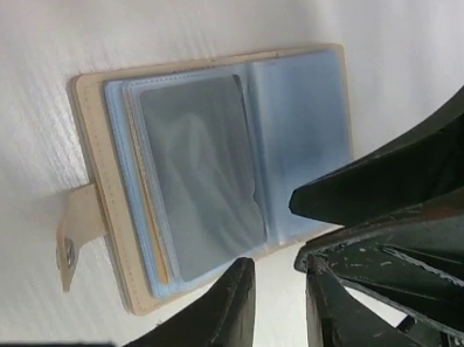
**does the tool need to go right to center on the grey card @ (194, 177)
Reply YES or NO.**
NO.

**Moving forward 10 centimetres along where it's aimed, does the hand stay short of the grey card @ (194, 177)? Reply YES or NO.**
NO.

**Q: how far are the fingertips from the tan strap @ (70, 235) in cm? No need to be exact. Number only.**
9

